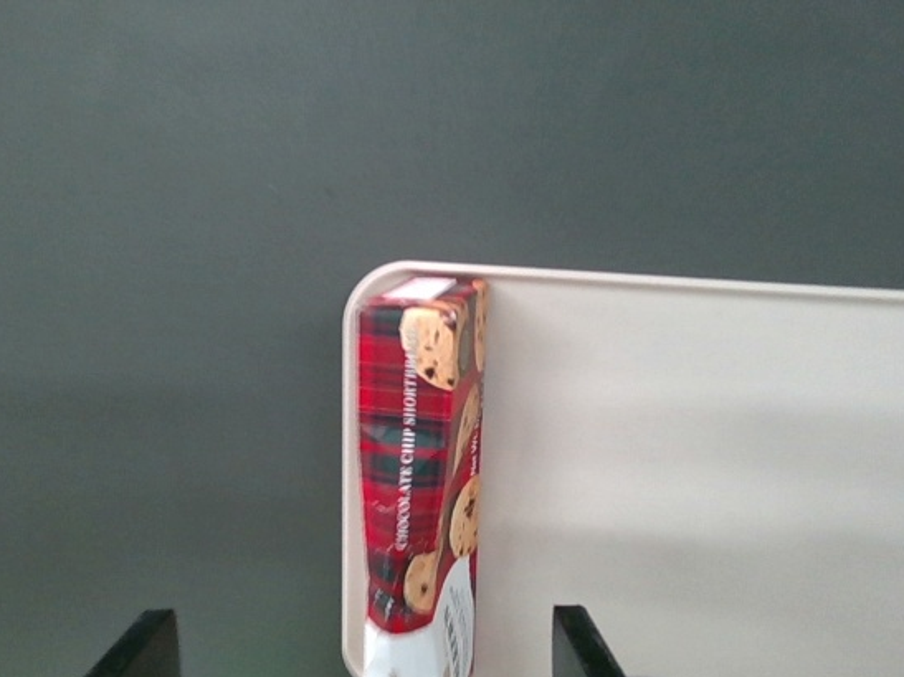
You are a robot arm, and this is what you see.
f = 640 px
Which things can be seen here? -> A red plaid shortbread box, a white tray, a dark grey-green surface and two dark gripper fingertips.
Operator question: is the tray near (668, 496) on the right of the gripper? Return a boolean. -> True
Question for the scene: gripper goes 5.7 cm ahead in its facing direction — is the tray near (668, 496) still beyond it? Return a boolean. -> True
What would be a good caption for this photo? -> A box of chocolate chip shortbread in a white tray.
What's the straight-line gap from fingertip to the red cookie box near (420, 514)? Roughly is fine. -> 5 cm
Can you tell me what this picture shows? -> A red plaid box of chocolate chip shortbread stands along the left side of a white tray on a dark grey-green surface, with the dark tips of a gripper at the bottom of the view.
